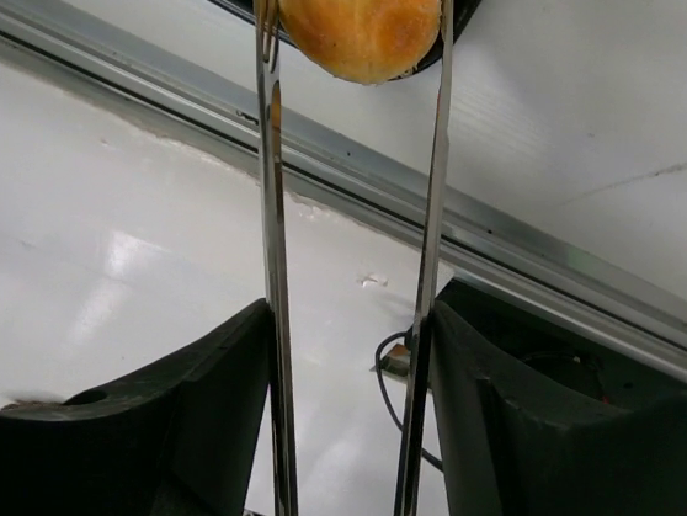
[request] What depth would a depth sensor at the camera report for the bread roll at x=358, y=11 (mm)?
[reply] About 168 millimeters.
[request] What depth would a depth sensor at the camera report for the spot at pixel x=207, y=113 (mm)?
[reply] About 268 millimeters.
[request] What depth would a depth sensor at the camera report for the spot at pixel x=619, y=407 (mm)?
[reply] About 331 millimeters.
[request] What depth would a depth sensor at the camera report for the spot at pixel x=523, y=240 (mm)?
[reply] About 278 millimeters.
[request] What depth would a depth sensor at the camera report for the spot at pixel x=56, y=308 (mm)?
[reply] About 421 millimeters.
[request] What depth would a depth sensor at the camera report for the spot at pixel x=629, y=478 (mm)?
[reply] About 41 millimeters.
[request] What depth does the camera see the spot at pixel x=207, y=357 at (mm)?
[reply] 99 millimeters.
